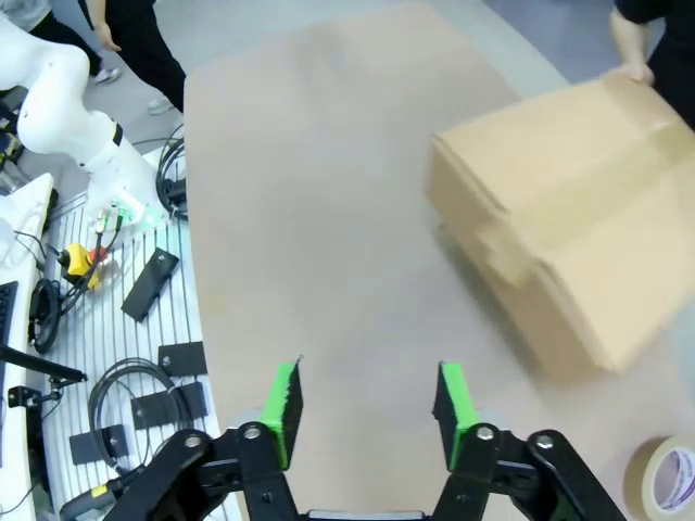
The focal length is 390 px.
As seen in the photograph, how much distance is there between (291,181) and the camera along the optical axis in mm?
585

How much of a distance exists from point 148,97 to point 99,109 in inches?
19.00

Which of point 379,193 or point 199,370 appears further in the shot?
point 199,370

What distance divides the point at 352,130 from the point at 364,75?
149 mm

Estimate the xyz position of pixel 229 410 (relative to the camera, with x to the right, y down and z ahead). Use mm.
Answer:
(-150, 177, 456)

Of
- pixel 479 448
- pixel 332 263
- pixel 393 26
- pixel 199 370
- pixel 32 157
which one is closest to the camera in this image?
pixel 479 448

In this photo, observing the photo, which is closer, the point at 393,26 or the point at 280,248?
the point at 280,248

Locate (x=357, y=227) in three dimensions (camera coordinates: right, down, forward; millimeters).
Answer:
(12, -58, 533)

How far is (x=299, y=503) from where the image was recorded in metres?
0.399

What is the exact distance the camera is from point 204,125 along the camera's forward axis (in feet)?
2.223

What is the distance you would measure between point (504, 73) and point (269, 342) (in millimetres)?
1989

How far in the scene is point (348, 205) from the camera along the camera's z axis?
1.805 ft

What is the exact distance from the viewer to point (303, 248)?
53.3cm

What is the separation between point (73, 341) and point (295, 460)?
616 millimetres

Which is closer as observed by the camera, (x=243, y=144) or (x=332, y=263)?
(x=332, y=263)

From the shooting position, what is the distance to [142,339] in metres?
0.678

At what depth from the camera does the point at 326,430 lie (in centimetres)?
43.2

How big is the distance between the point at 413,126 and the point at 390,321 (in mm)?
324

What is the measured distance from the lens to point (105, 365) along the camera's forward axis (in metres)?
0.667

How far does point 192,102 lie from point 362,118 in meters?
0.369

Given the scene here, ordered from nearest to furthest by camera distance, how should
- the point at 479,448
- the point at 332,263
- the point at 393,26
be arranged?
1. the point at 479,448
2. the point at 332,263
3. the point at 393,26

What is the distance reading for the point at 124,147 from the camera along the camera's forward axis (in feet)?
2.233

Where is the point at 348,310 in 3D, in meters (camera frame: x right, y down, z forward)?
(-0.001, 0.051, 0.487)
